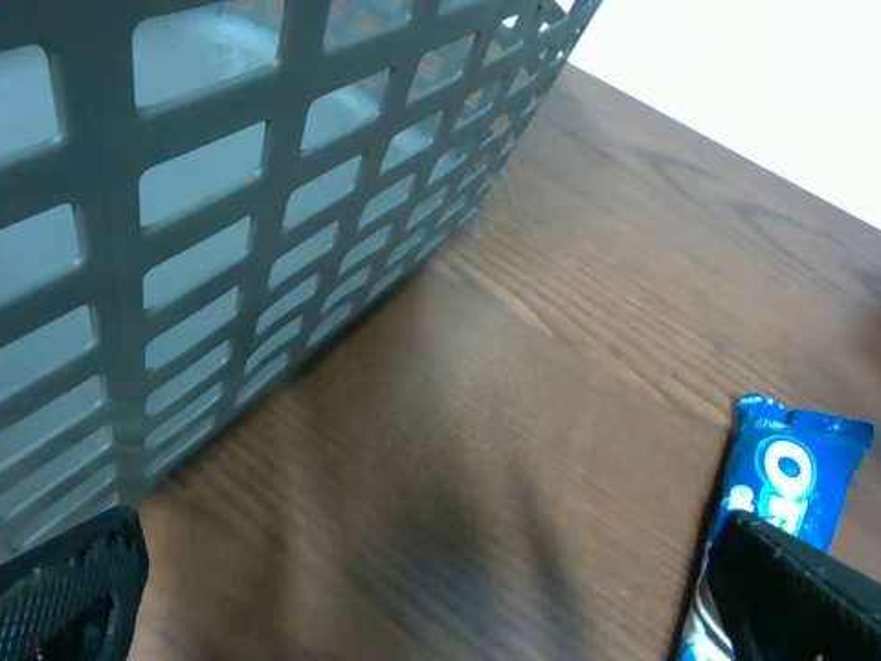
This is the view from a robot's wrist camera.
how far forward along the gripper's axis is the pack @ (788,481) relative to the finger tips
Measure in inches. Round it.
6 in
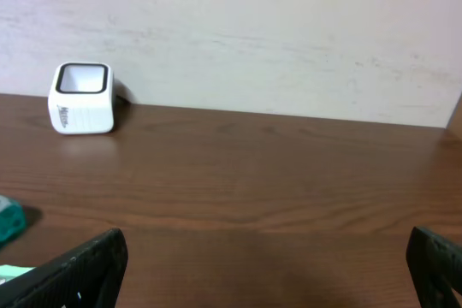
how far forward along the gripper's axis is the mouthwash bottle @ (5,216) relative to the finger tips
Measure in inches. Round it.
5 in
